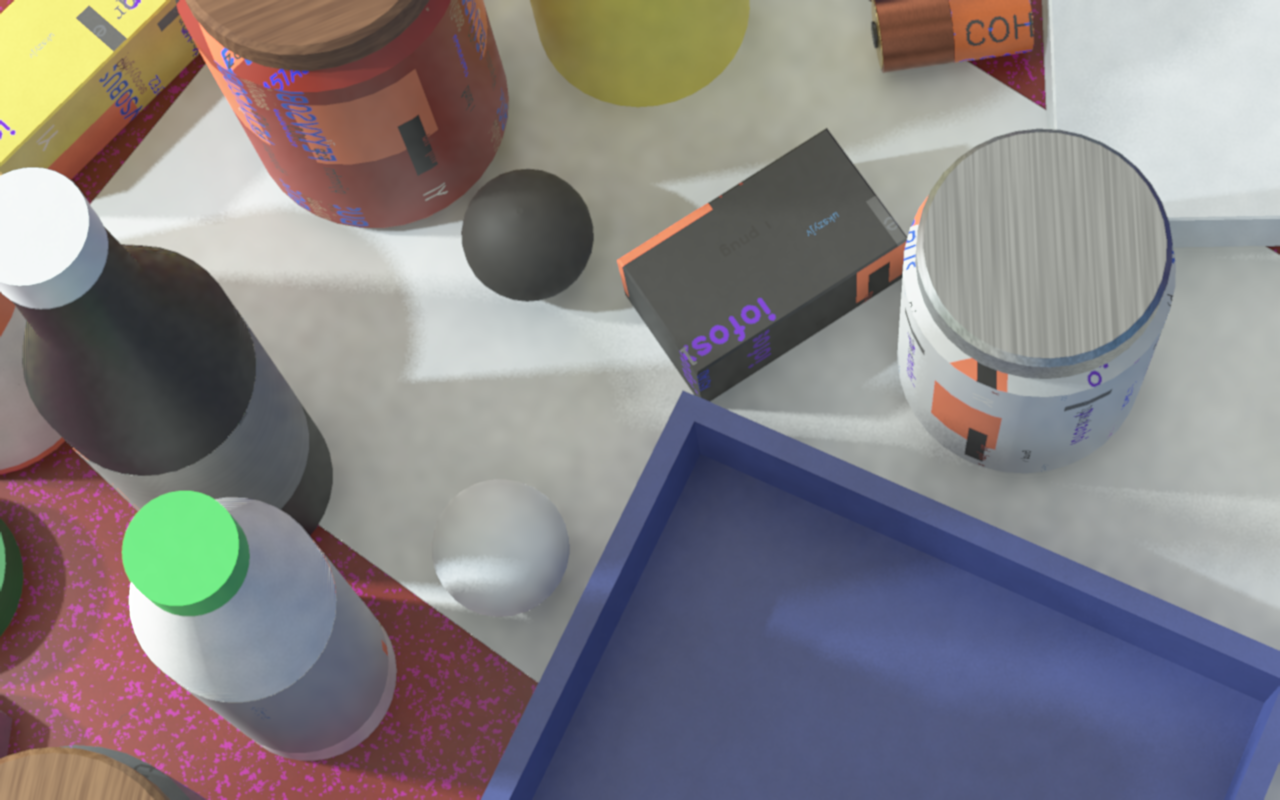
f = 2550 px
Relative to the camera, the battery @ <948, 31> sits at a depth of 833 mm.
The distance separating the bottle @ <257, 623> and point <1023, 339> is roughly 224 mm.
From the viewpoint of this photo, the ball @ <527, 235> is 804 mm away.
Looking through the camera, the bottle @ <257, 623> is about 674 mm away.
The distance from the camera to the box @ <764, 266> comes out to 802 mm.
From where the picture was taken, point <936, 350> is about 734 mm away.
